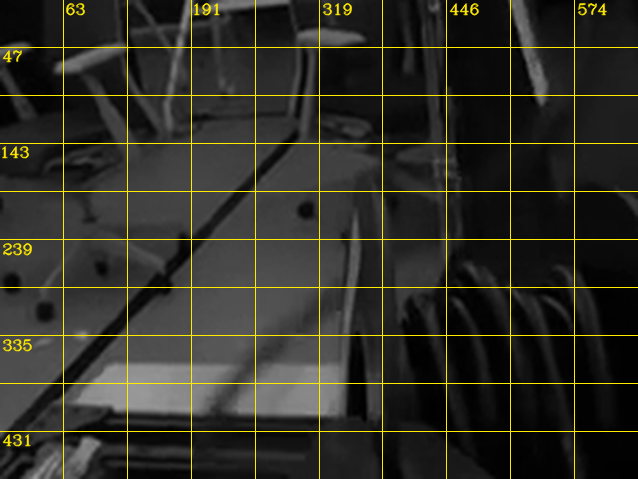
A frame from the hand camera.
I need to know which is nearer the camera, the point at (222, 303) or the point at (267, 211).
The point at (222, 303).

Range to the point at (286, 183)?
3.99m.

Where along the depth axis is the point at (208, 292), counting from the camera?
3.00m.

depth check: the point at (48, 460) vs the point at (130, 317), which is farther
The point at (130, 317).

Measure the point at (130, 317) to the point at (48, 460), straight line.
2.34m.

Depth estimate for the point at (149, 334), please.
2.76m.

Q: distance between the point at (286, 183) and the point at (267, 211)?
0.35m.

